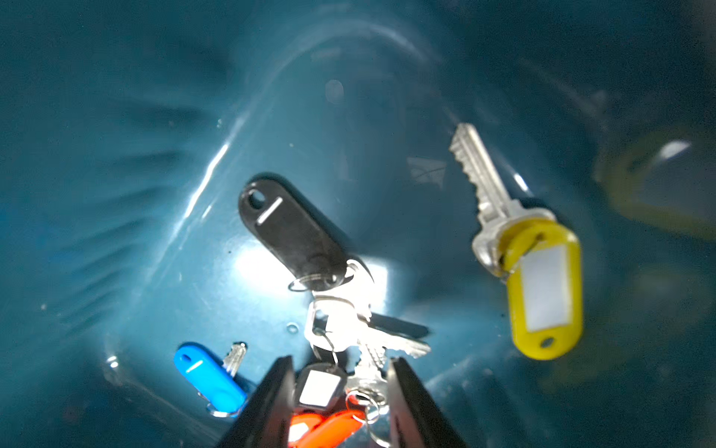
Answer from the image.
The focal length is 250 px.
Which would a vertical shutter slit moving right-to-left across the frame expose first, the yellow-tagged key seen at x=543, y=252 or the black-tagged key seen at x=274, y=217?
the yellow-tagged key
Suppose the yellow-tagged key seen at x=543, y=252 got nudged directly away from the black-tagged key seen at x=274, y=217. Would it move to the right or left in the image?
right
